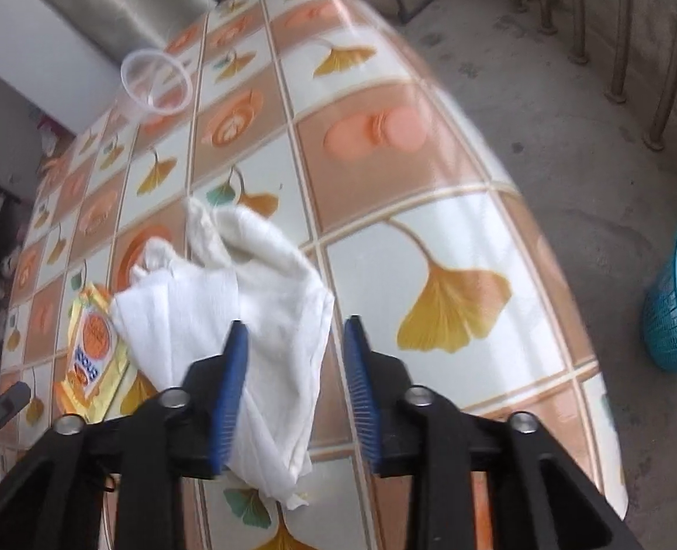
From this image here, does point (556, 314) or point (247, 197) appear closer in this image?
point (556, 314)

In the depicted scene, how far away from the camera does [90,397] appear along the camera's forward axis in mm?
214

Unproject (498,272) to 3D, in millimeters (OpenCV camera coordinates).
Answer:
(70, 0, 146)

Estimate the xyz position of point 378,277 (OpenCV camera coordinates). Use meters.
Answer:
(0.018, 0.001, 0.164)

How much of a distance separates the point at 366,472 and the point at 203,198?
0.212m

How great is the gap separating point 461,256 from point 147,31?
906 mm

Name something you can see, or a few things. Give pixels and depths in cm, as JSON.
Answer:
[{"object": "wrapper", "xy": [92, 342], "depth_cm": 23.1}, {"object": "worktop", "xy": [443, 219], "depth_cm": 16.2}, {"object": "cup", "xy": [156, 82], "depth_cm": 39.9}, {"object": "cloth", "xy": [238, 307], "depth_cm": 17.6}]

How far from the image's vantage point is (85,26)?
0.564 m

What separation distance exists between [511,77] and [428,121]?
757 mm

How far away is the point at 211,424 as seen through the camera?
7.5 centimetres

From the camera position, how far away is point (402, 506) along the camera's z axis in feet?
0.400

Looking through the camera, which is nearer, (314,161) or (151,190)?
(314,161)

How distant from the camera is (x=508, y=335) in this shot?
0.440 ft

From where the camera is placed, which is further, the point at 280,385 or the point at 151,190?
the point at 151,190

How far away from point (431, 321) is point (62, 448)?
135 mm

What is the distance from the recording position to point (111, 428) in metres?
0.070

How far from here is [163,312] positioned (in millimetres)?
182

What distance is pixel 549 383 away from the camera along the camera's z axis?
4.84 inches
